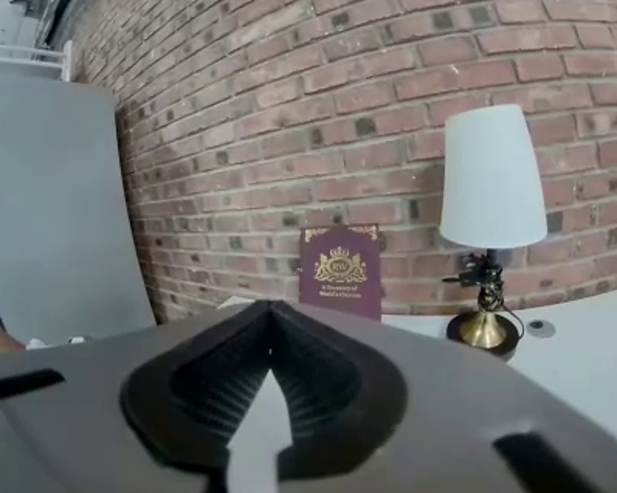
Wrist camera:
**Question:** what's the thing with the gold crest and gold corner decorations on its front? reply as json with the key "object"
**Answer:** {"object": "book"}

**Question:** Which one is more distant from the lens: point <72, 262> or point <293, 16>?
**Answer:** Point <72, 262>

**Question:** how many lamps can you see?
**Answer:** just one

**Question:** Find the distance between point <399, 193> and the camera. Roughly is fine.
**Answer:** 44 cm

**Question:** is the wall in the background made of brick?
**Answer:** yes, the wall at the back is brick.

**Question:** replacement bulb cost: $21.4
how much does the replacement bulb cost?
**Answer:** $21.4

**Question:** What's the distance from my viewpoint to the maroon book near <340, 268>? Roughly is fine.
**Answer:** 46 cm

**Question:** Check the photo: how much farther is point <62, 183> than point <388, 27>? Roughly is fine.
**Answer:** 12 cm

